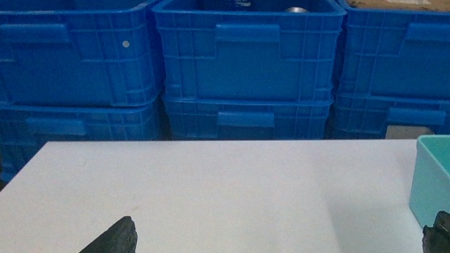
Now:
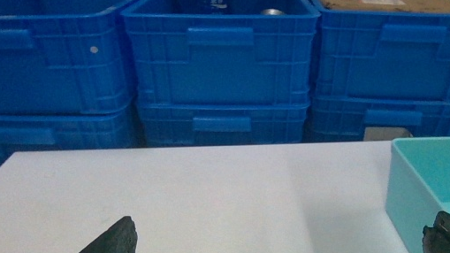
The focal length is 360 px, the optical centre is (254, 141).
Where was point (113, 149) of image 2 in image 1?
[141, 141]
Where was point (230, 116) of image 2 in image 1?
[254, 111]
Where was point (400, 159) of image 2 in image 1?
[426, 156]
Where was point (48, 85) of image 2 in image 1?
[81, 78]
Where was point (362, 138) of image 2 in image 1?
[383, 136]
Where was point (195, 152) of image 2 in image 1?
[220, 146]
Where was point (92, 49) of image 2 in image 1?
[124, 43]
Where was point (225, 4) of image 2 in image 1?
[248, 2]
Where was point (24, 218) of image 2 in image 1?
[58, 203]
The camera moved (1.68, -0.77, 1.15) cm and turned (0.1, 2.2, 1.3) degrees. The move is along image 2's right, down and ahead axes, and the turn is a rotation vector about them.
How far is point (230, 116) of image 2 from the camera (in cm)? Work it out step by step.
Match in image 1: (254, 111)
Lens distortion: small
Without the rotation = (254, 111) rotated by (-0.1, -2.2, -1.3) degrees = (239, 112)
Parallax in x = 239 - 230 = 9 px, too small to triangulate
Estimated depth ≈ 63.3 cm
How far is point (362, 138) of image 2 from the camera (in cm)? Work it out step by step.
Match in image 1: (383, 136)
Lens distortion: small
Without the rotation = (383, 136) rotated by (-0.1, -2.2, -1.3) degrees = (367, 134)
Parallax in x = 367 - 362 = 5 px, too small to triangulate
Estimated depth ≈ 70.8 cm
